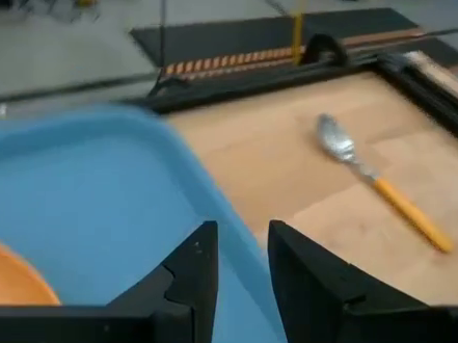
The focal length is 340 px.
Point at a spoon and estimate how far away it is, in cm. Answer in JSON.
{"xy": [377, 184], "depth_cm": 36.2}
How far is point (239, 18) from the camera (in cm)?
256.3
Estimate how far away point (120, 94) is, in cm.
168.1
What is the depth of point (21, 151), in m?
0.275
